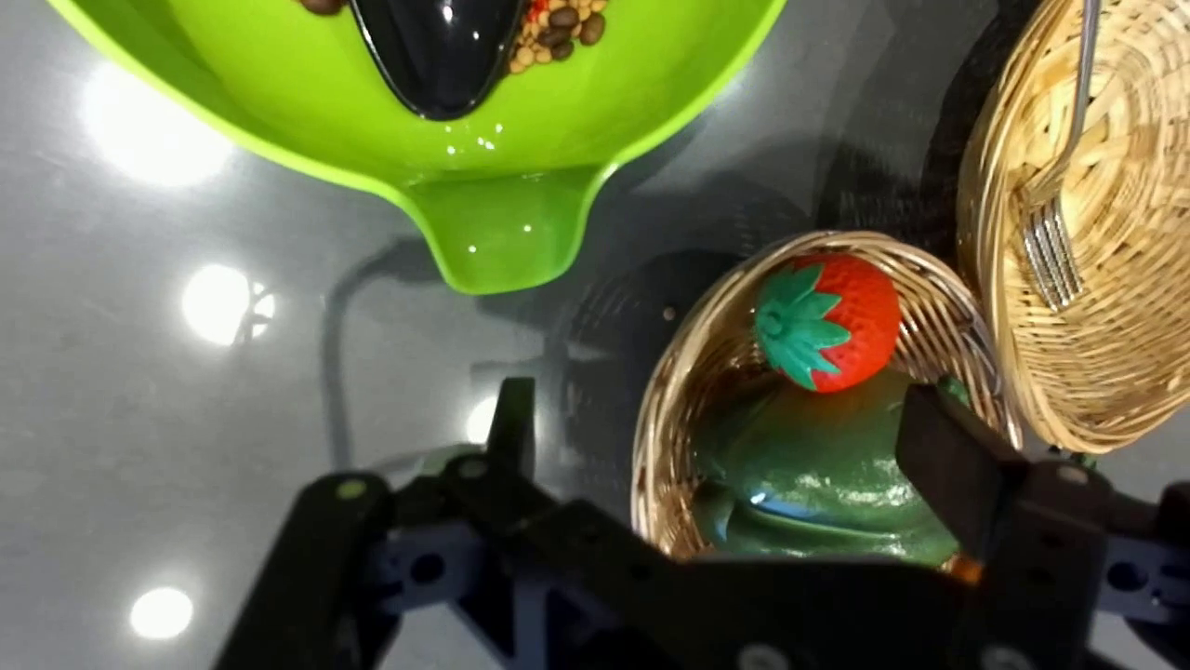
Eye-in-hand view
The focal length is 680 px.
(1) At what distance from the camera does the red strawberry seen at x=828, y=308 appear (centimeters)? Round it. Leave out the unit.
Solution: 21
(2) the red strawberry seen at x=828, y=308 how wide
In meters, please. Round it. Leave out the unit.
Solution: 0.04
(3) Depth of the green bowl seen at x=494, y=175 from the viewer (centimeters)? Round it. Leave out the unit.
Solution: 20
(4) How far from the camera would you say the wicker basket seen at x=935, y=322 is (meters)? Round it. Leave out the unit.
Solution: 0.26
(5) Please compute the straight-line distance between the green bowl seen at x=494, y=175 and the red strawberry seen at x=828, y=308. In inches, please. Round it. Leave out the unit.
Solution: 4
